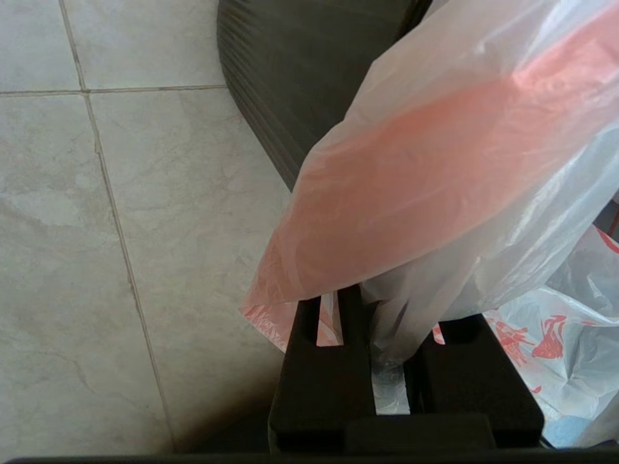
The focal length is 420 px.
If I'm looking through this camera, how far away is pixel 160,229?
1) 655 mm
2) 228 mm
3) 386 mm
4) 1110 mm
3
Quick one: depth of pixel 50,394?
1) 872 mm
2) 432 mm
2
depth from camera for pixel 204,377
1) 838 mm
2) 487 mm
3) 1440 mm
2
Say the depth of pixel 193,74.
1) 567 mm
2) 963 mm
3) 334 mm
3
Could you estimate how far pixel 53,296 is from the camera?
1) 727 mm
2) 1376 mm
3) 203 mm
4) 384 mm
4
From this vantage point, how far off is pixel 35,261?
1) 131 mm
2) 365 mm
3) 219 mm
2
Please compute the straight-line distance between pixel 35,261 and pixel 50,394.
1) 255 mm
2) 59 mm
3) 156 mm
4) 96 mm
3
